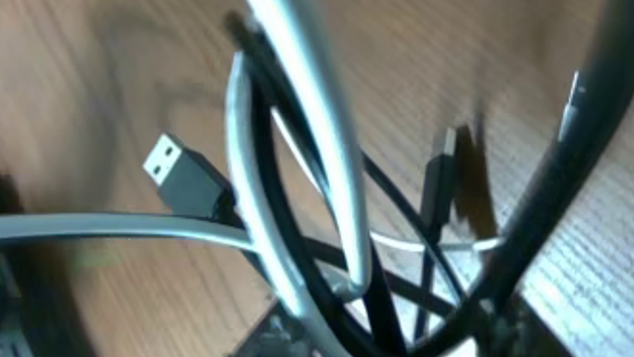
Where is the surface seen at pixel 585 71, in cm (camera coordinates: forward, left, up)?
(20.9, -9.5, 3.7)

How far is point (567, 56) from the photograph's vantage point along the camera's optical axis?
0.708ft

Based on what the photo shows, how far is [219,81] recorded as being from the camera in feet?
1.13

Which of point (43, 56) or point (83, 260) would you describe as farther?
point (43, 56)

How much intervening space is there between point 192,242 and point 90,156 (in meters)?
0.12

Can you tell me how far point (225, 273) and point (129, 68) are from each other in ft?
0.51

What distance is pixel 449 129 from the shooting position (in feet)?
0.81

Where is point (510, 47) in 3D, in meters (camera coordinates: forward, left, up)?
(0.231, -0.075, 0.051)

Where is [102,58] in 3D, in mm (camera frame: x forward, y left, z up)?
(428, 143, 81)

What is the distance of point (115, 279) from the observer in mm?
400

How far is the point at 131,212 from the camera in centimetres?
39.3

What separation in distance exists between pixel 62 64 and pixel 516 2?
0.35m

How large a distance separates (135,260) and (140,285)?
0.02 meters

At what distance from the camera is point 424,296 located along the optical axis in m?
0.25

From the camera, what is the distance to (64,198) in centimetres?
44.9

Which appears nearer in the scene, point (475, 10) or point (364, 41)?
point (475, 10)

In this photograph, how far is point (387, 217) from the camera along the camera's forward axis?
0.27 meters

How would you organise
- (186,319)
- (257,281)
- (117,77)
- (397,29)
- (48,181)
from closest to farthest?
(397,29)
(257,281)
(186,319)
(117,77)
(48,181)

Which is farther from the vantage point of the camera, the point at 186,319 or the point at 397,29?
the point at 186,319

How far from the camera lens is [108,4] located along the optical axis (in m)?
0.43

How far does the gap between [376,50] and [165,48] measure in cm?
16.0

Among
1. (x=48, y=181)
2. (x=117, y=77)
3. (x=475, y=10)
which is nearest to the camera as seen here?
(x=475, y=10)

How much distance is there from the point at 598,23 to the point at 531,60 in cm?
2.7
